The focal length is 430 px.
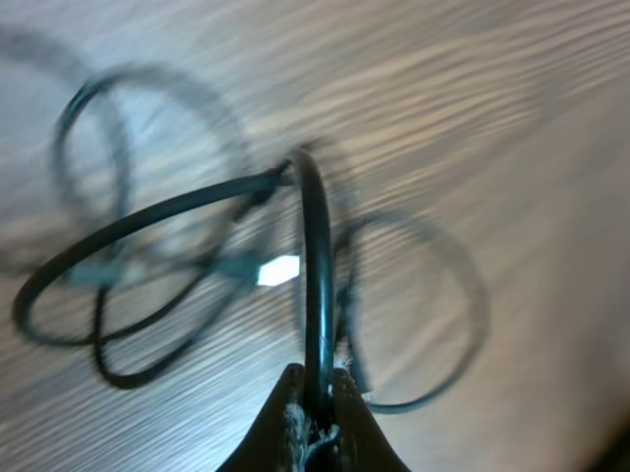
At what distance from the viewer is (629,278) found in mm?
359

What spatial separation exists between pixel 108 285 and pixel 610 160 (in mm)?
372

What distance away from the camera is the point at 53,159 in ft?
0.612

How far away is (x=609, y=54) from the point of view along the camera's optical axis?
1.075 ft

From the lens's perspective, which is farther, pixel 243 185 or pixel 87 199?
pixel 243 185

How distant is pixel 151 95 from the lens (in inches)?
7.88

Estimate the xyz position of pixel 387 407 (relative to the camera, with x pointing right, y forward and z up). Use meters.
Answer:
(0.046, 0.268, -0.108)

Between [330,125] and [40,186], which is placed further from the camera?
[330,125]

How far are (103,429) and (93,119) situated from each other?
0.144 meters

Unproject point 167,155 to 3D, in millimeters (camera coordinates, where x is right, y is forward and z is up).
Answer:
(-71, 205, 39)

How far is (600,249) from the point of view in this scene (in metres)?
0.340

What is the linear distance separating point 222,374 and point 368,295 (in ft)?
0.308

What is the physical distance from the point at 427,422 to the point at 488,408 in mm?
55

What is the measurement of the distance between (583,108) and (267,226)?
0.870 feet

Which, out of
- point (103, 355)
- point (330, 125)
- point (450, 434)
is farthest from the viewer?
point (450, 434)

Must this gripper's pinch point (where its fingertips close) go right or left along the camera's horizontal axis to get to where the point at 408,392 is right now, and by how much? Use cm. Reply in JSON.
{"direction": "right", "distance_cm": 6.0}

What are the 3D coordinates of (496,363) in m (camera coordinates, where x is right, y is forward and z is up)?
(0.131, 0.303, -0.092)

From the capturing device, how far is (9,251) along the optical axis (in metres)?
0.183

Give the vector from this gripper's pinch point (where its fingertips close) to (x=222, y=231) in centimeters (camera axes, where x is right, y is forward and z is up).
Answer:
(-4.8, 12.3, 3.6)

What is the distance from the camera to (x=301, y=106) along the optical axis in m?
0.230

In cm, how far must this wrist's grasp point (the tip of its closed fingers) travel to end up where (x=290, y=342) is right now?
14.6

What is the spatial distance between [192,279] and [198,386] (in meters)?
0.056

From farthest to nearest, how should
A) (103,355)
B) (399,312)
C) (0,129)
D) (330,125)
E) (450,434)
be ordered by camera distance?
(450,434)
(399,312)
(330,125)
(103,355)
(0,129)

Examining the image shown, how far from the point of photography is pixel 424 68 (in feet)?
0.851

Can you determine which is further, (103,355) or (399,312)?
(399,312)

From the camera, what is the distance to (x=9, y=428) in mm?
187

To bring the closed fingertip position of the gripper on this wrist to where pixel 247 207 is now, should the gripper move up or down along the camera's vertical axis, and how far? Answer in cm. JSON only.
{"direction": "up", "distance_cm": 4.9}
